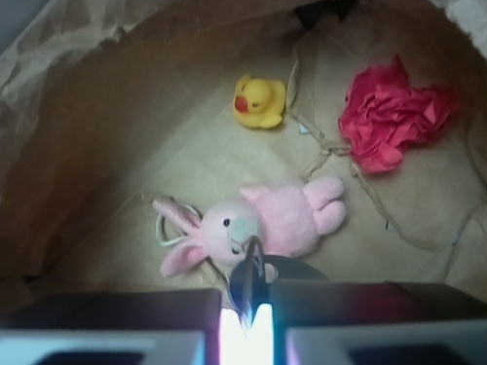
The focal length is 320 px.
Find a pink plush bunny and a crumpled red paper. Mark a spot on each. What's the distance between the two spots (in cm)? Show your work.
Pink plush bunny: at (269, 225), depth ≈ 16.8 cm
Crumpled red paper: at (393, 121), depth ≈ 16.4 cm
Offset across the image ≈ 8.4 cm
Depth offset = 16.8 - 16.4 = 0.4 cm
Total distance = √(offset across the image² + depth offset²) = √(8.4² + 0.4²) = 8.4 cm
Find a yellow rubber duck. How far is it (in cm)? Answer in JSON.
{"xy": [259, 102], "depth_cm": 18.0}
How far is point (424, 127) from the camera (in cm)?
15.2
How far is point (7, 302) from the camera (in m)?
0.154
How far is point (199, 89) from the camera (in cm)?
20.4
